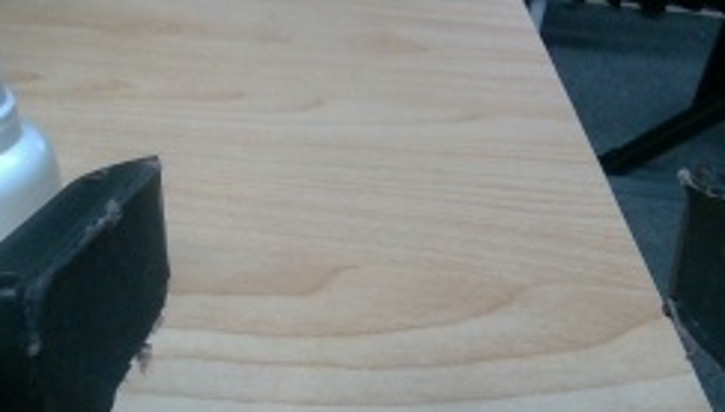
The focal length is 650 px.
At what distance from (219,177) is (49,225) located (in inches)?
5.67

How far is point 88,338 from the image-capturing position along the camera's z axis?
0.244 feet

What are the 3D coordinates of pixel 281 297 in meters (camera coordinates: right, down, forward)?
(-0.022, 0.024, 0.177)

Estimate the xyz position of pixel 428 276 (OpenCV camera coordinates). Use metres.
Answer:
(0.019, 0.020, 0.189)

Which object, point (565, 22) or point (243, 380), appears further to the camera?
point (565, 22)

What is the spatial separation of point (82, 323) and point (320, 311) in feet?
0.343

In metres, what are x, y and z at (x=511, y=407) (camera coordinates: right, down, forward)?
(0.035, 0.047, 0.156)

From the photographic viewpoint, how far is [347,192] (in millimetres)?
217

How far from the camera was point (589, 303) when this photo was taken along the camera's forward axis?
18.5cm

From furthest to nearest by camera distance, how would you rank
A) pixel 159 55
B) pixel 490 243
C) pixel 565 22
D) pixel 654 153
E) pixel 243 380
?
pixel 565 22
pixel 654 153
pixel 159 55
pixel 490 243
pixel 243 380

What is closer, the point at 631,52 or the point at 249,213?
the point at 249,213

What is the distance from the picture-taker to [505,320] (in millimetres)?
177

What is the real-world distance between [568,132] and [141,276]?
0.210 m

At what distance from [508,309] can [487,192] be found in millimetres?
54

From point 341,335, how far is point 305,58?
0.164 metres

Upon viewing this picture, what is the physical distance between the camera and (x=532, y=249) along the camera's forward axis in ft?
0.663

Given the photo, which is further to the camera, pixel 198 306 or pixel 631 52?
pixel 631 52

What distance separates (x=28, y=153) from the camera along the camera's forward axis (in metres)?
0.137

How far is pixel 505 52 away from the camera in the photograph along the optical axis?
0.321m

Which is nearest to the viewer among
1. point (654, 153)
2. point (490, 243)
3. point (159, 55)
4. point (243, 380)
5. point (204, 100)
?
point (243, 380)

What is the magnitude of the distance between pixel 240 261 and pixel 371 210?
4.7cm

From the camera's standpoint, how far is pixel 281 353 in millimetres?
162

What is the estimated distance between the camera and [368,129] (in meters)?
0.251
